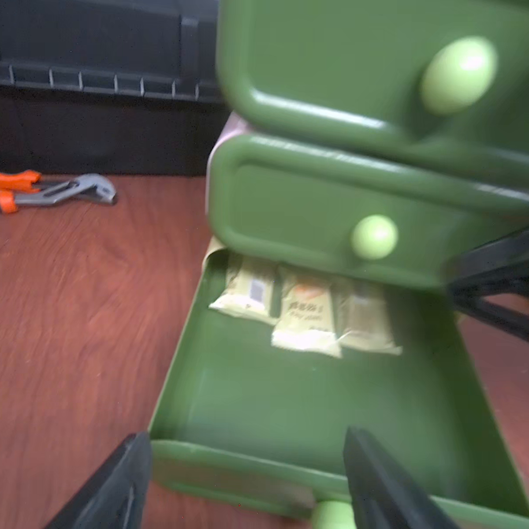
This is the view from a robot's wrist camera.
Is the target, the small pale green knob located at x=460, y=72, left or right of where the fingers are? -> right
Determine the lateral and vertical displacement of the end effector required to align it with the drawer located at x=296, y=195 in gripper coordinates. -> 1.0 inches right; 1.9 inches up
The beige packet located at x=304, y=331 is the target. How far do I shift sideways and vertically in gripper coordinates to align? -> 1.7 inches right; 2.4 inches down
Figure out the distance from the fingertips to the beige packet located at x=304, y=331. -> 5.7 inches
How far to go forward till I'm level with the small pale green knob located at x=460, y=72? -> 2.8 inches
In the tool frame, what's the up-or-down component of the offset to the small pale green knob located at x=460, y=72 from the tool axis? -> 3.9 inches up
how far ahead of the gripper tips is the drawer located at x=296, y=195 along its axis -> 4.0 inches
